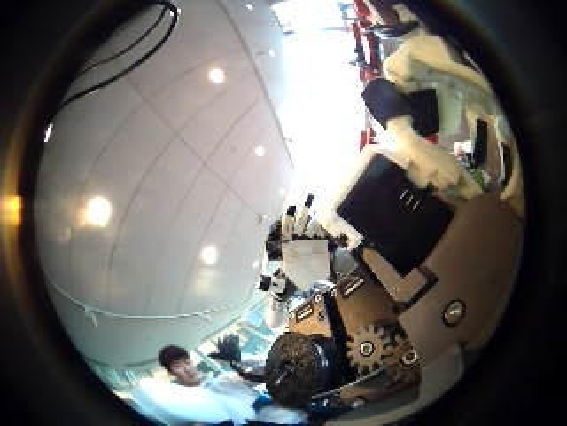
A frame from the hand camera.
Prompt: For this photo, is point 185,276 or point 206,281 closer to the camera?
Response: Point 185,276.

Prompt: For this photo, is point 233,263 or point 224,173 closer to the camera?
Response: Point 224,173.

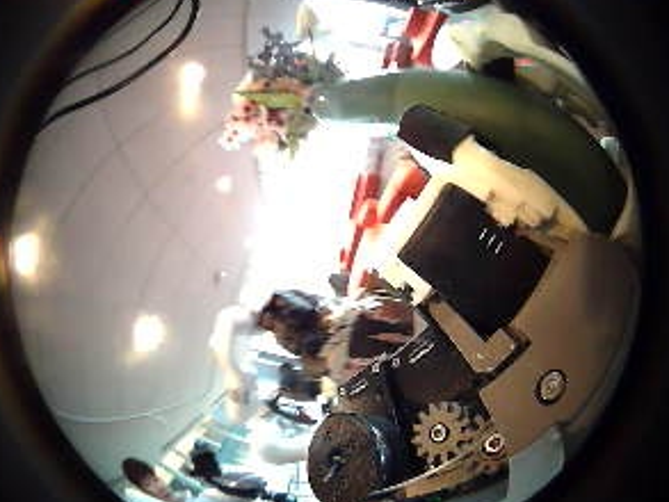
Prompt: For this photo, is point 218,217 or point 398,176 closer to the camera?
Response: Point 398,176.

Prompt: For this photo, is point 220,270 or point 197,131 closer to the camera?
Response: Point 197,131.

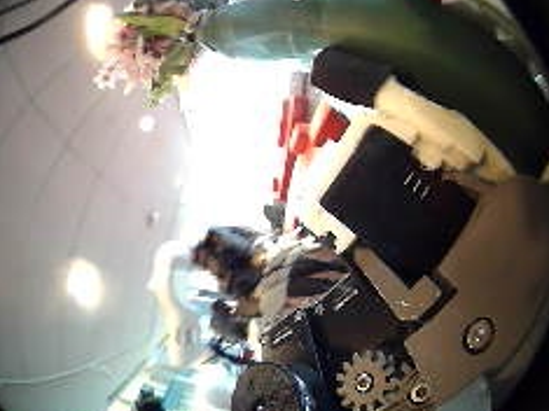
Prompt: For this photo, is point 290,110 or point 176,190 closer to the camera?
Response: Point 176,190.

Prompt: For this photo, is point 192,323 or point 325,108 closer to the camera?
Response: Point 192,323.

